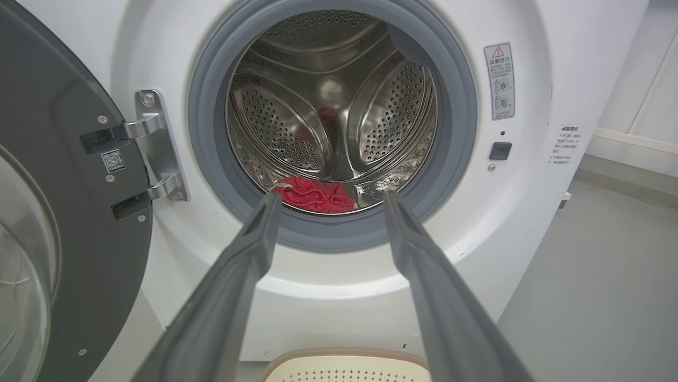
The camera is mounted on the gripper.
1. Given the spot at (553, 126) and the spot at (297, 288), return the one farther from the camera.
spot at (297, 288)
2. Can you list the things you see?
Washing machine, red cloth, gripper fingers, perforated beige item, floor, white wall
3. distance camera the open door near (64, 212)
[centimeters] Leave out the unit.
22.3
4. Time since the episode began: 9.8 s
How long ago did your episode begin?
9.8 s ago
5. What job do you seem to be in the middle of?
Loading or unloading a washing machine
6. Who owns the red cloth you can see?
I can't tell from the photo
